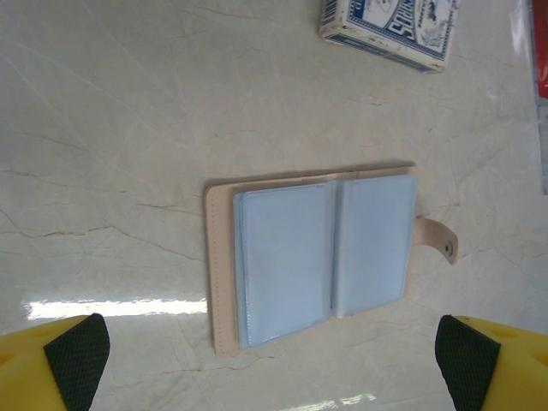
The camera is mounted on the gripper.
[request] What is the Euclidean distance between the table at (128, 128) and the point at (294, 184)? [meters] A rough figure will do. Tell me briefly.
[reply] About 0.09 m.
[request] I want to know how far the table at (128, 128) is from the camera. [meters] A rough figure will do. Tell me briefly.
[reply] Roughly 0.15 m from the viewpoint.
[request] So how far away from us is the point at (18, 232) in this picture? [meters] A rough figure will do. Tell me briefly.
[reply] Around 0.14 m.
[request] need distance the point at (142, 111) to the point at (409, 128)
[meters] A rough figure will do. Tell me briefly.
[reply] The distance is about 0.18 m.
[request] Quick one: depth of the point at (496, 130)? [meters] A rough figure will do. Tell me briefly.
[reply] It's roughly 0.28 m from the lens.
[request] Between the point at (142, 111) and the point at (294, 184), which is further from where the shot was taken? Tell me briefly.
[reply] The point at (294, 184), by depth.
[request] Tell me how far into the scene the point at (409, 128) sits, measured from the camera. [meters] A rough figure will do. Tell me briefly.
[reply] Roughly 0.24 m from the viewpoint.
